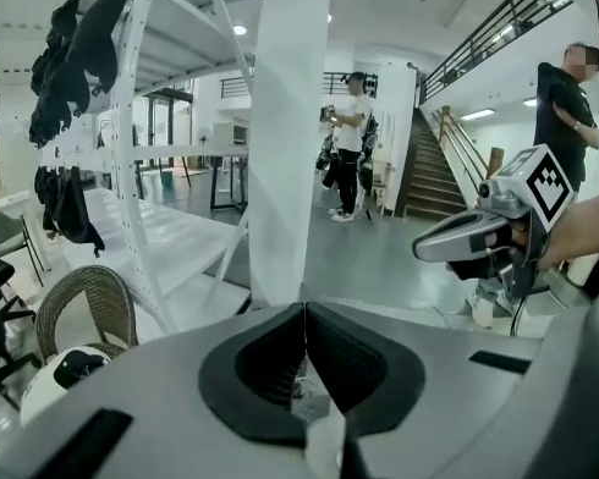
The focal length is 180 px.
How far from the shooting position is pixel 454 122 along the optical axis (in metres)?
2.518

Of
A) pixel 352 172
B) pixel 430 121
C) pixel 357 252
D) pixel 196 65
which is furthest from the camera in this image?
pixel 430 121

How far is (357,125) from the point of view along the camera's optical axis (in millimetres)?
1562

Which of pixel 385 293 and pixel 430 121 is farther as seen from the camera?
pixel 430 121

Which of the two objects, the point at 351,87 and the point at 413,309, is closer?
the point at 413,309

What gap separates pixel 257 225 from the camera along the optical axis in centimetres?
73.5

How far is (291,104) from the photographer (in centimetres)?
50.9

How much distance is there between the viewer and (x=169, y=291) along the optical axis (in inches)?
19.62

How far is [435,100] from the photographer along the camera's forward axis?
284.7 centimetres

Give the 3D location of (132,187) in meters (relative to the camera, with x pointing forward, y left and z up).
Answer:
(0.284, 0.332, 0.094)

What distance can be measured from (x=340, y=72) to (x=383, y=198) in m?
3.983

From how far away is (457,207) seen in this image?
231.7cm

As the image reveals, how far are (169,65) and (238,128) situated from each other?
3.724ft

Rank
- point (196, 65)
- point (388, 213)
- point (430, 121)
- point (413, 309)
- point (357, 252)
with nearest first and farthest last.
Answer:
point (196, 65) → point (413, 309) → point (357, 252) → point (388, 213) → point (430, 121)

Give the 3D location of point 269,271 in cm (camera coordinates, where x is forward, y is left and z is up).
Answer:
(82.4, 13.3, -14.6)

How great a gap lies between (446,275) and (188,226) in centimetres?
173.8

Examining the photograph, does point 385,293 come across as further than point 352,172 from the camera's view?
No

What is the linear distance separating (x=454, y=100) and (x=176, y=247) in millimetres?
4689

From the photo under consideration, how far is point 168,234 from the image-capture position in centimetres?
77.6

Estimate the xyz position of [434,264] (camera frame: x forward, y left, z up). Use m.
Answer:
(1.311, -1.083, -0.226)

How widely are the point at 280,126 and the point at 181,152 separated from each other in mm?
325

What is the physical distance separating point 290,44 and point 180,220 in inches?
37.92

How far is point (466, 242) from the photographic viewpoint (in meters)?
0.148
